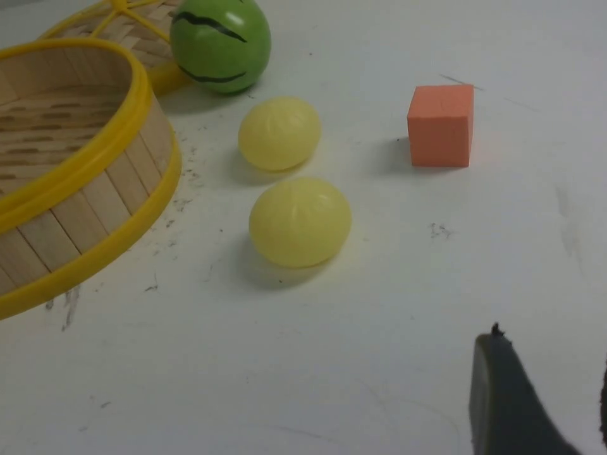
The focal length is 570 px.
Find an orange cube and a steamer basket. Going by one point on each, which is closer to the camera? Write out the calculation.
Orange cube: pixel (441, 108), depth: about 32.1 cm
Steamer basket: pixel (42, 124), depth: about 41.5 cm
Comparison: 32.1 < 41.5
Closer: orange cube
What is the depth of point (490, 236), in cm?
29.5
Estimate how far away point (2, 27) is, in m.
0.67
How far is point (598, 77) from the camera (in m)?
0.37
